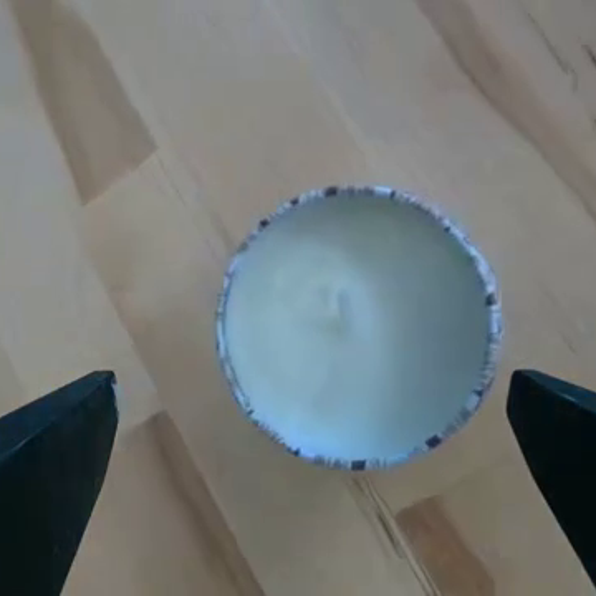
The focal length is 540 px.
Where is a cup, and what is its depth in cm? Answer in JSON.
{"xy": [360, 315], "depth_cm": 11.8}
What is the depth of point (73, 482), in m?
0.09
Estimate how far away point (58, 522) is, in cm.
8.2
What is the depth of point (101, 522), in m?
0.17
